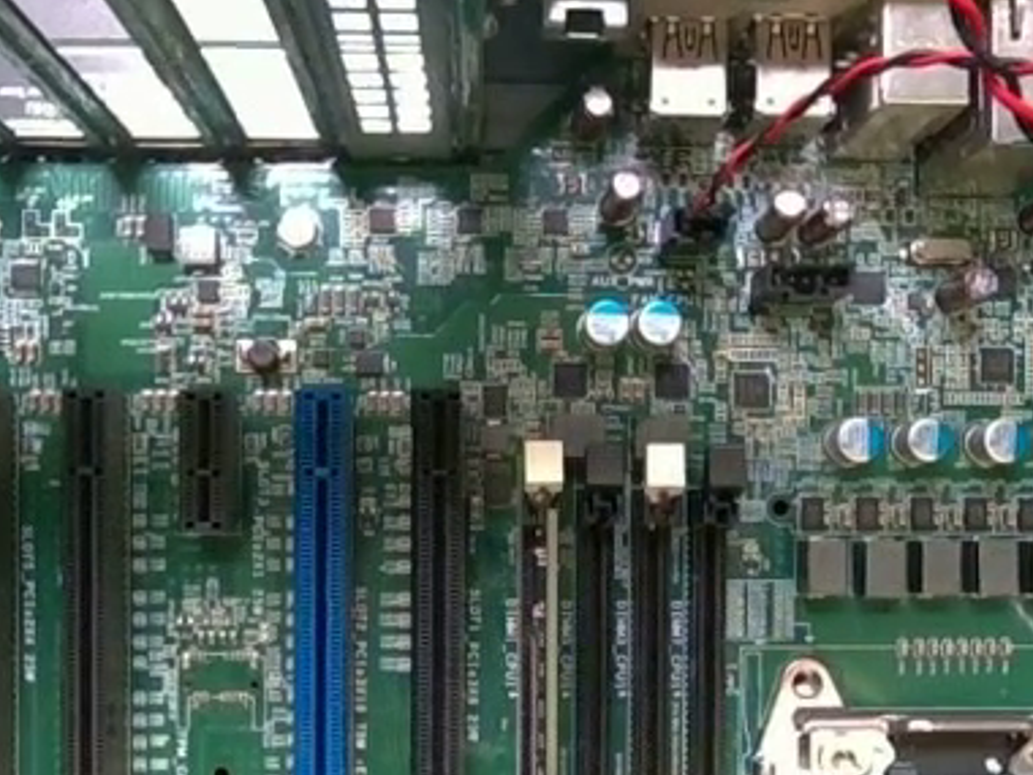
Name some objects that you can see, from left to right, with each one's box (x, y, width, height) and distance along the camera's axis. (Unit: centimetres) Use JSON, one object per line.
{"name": "black RAM slot", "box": [177, 386, 68, 150], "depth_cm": 18.6}
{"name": "silver capacitor", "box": [598, 169, 46, 59], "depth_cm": 18.6}
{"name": "silver capacitor", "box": [753, 188, 57, 59], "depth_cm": 18.5}
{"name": "silver capacitor", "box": [962, 419, 60, 49], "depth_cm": 19.0}

